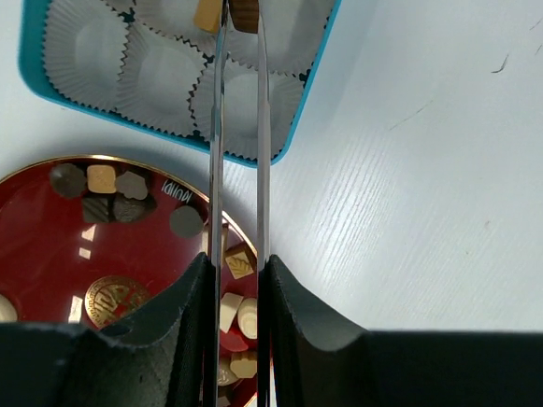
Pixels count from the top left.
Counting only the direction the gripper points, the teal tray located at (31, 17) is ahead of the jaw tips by 6.4 in.
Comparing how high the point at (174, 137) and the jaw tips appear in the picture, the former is higher.
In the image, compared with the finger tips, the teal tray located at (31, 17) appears higher.
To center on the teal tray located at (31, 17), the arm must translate left.
